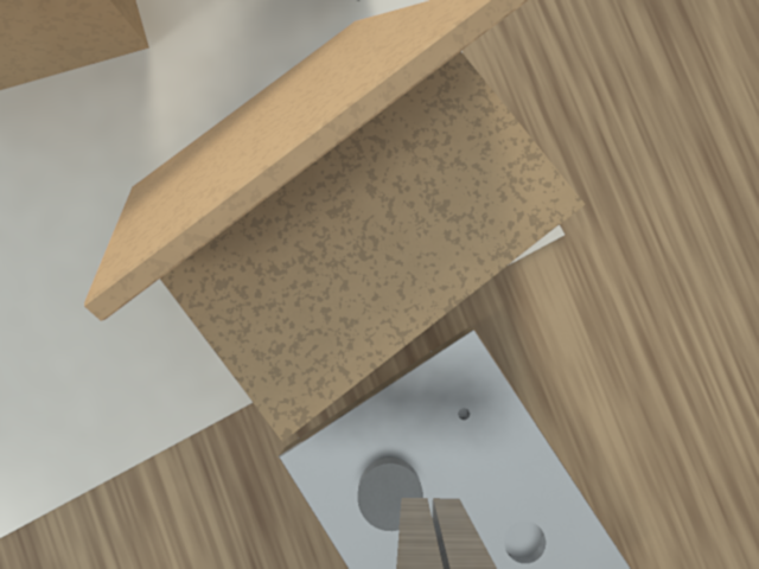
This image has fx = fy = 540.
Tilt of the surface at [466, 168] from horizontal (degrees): 0°
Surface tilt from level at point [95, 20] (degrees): 90°
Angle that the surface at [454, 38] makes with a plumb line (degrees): 59°
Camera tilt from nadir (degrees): 4°
